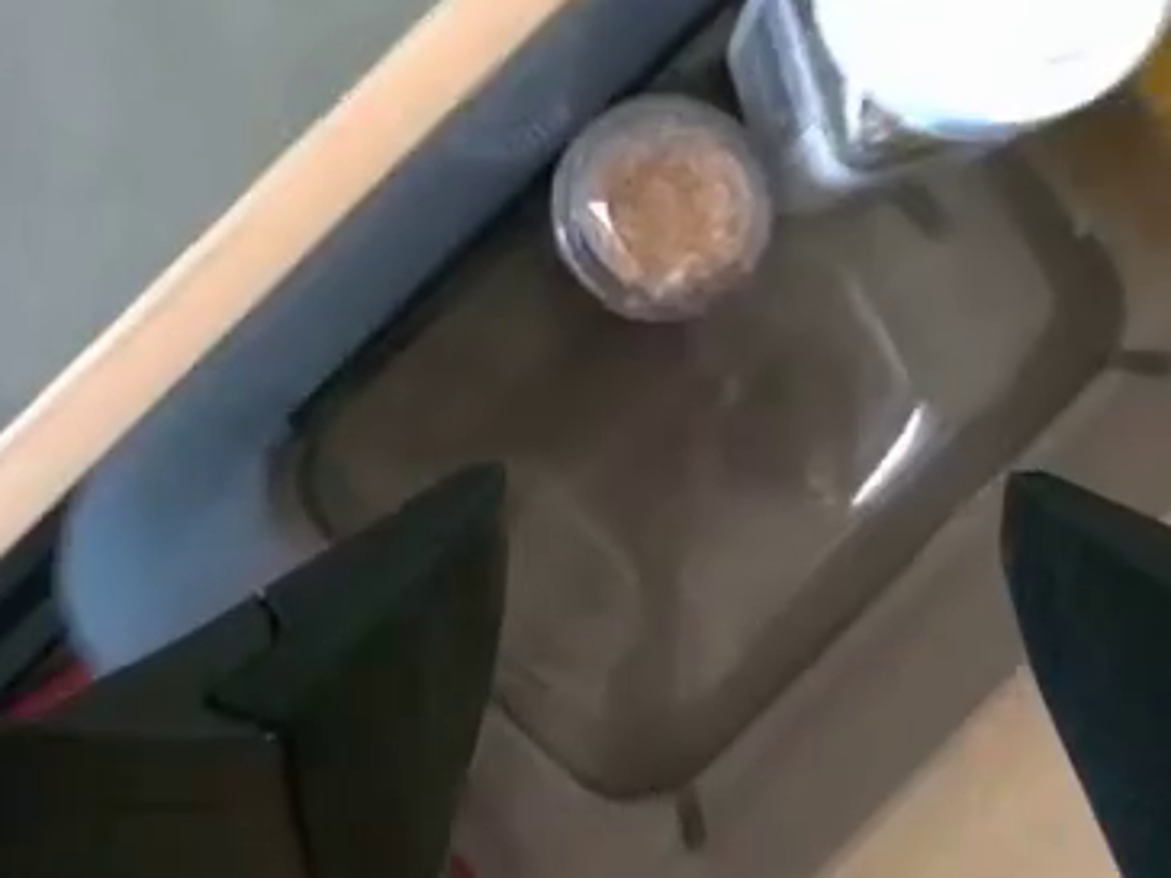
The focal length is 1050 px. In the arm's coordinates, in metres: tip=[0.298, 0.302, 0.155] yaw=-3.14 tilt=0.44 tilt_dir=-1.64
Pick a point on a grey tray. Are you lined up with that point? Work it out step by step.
Grey tray: pixel (690, 541)
Going straight down, the gripper lands at: (691, 464)
Error right in the picture ~ 0.000 m
Error up in the picture ~ -0.018 m
Picture right, in the arm's axes = (cos(yaw), sin(yaw)) = (cos(-3.14), sin(-3.14)) = (-1.000, -0.002)
Picture up, in the arm's axes = (-sin(yaw), cos(yaw)) = (0.002, -1.000)
Move = error right * picture right + error up * picture up = 0.000 * (-1.000, -0.002) + (-0.018) * (0.002, -1.000) = (0.000, 0.018) m
Goal = tip + move = (0.298, 0.302) + (0.000, 0.018) = (0.298, 0.320) m
Length of the move = sqrt(0.000**2 + 0.018**2) = 0.018 m
Lined up (within 0.02 m)? 0.018 < 0.02, so yes
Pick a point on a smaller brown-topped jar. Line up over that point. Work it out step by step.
Smaller brown-topped jar: pixel (657, 207)
Going straight down, the gripper lands at: (691, 464)
Error right in the picture ~ -0.010 m
Error up in the picture ~ 0.045 m
Picture right, in the arm's axes = (cos(yaw), sin(yaw)) = (cos(-3.14), sin(-3.14)) = (-1.000, -0.002)
Picture up, in the arm's axes = (-sin(yaw), cos(yaw)) = (0.002, -1.000)
Move = error right * picture right + error up * picture up = -0.010 * (-1.000, -0.002) + 0.045 * (0.002, -1.000) = (0.010, -0.045) m
Goal = tip + move = (0.298, 0.302) + (0.010, -0.045) = (0.308, 0.257) m
Length of the move = sqrt(0.010**2 + (-0.045)**2) = 0.046 m
Lined up before moving (within 0.02 m)? 0.046 >= 0.02, so no
